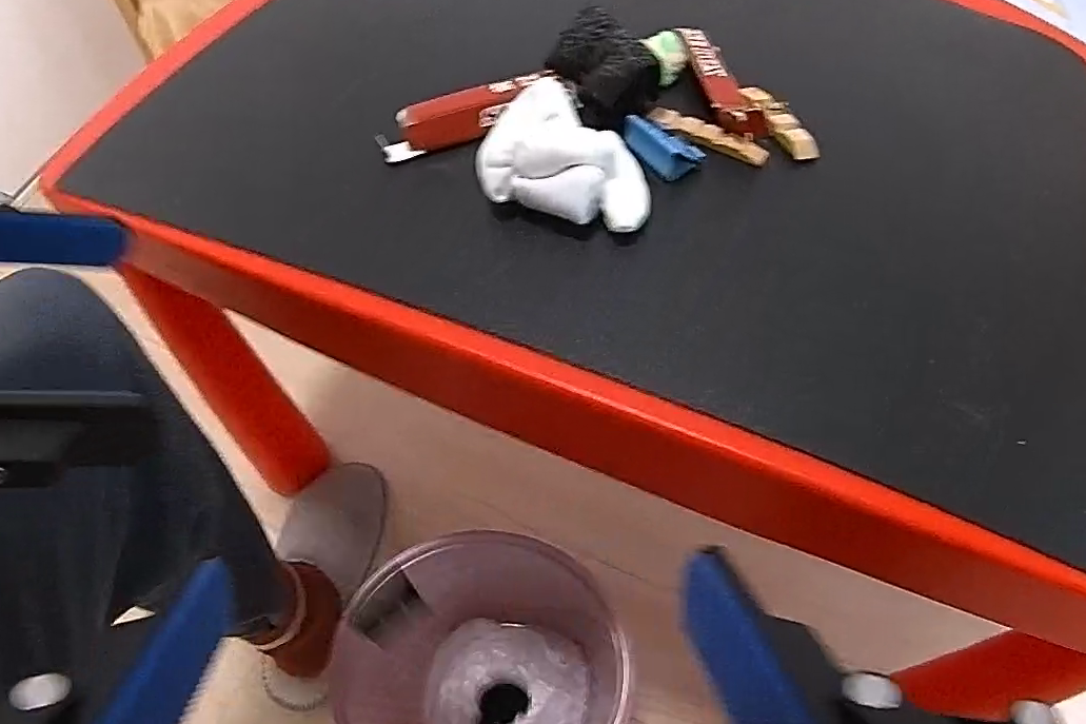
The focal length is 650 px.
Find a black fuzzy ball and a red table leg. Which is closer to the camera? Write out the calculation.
Black fuzzy ball: pixel (502, 705), depth: about 55.8 cm
Red table leg: pixel (253, 413), depth: about 62.0 cm
Compare the depths: 55.8 < 62.0
Closer to the camera: black fuzzy ball
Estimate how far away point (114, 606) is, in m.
0.29
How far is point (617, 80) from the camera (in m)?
0.25
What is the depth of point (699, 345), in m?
0.20
